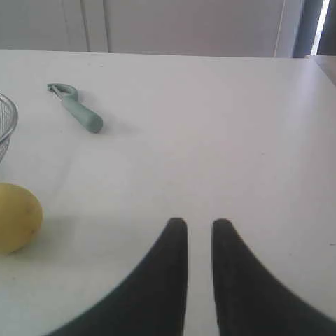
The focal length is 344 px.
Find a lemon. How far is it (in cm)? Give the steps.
Position in the image: (5, 218)
Edges: (8, 183), (8, 253)
Size in pixels = 253 - 183 = 70 px
Physical size ~ 5.9 cm
Depth = focal length * physical size / size in pixels = 344 * 5.9 / 70 = 29.0 cm
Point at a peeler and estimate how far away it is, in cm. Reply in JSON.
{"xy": [76, 106], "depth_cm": 47.9}
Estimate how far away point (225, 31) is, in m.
1.038
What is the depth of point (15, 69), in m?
0.589
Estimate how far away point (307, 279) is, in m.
0.292
